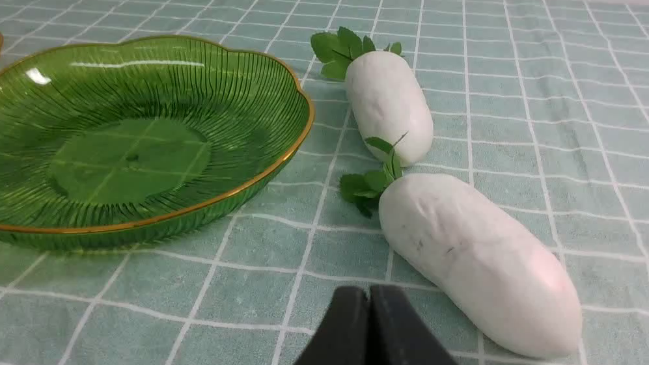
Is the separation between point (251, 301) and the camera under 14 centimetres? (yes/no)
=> No
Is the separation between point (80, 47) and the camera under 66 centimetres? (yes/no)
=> Yes
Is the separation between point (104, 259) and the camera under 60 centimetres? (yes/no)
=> Yes
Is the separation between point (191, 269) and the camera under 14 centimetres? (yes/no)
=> No
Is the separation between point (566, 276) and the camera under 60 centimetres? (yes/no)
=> Yes
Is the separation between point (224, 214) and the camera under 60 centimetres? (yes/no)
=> Yes
